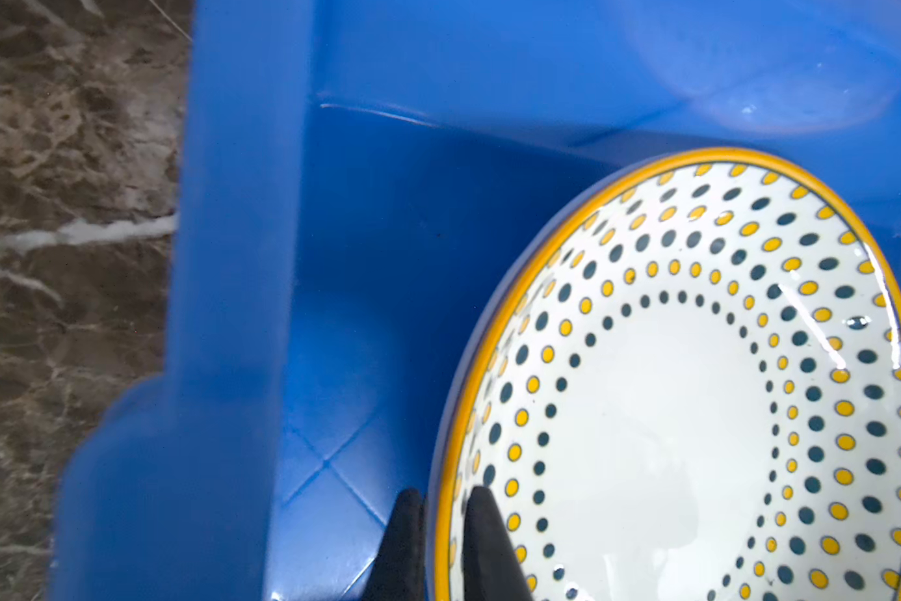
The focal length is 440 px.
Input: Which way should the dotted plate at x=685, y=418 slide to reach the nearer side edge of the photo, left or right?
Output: right
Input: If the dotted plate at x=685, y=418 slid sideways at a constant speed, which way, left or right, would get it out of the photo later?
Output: left
